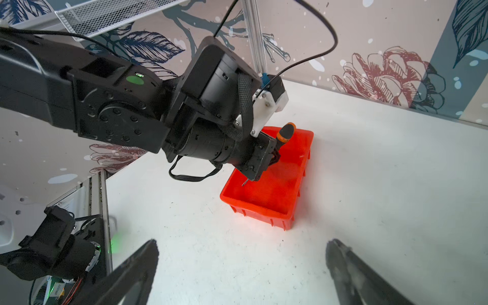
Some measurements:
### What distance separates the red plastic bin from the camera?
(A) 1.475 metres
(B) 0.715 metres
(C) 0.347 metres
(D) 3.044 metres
C

